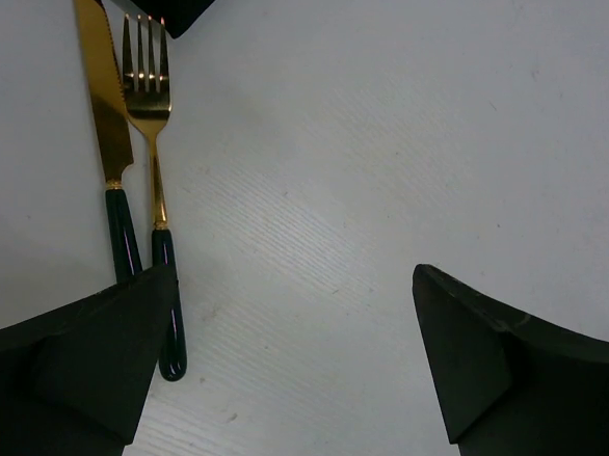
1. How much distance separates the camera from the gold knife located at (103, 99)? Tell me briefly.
Estimated at 8.3 in.
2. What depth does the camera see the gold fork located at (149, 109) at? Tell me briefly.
About 8.7 in from the camera.
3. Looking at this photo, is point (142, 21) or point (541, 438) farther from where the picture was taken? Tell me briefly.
Farther: point (142, 21)
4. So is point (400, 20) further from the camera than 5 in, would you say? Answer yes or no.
Yes
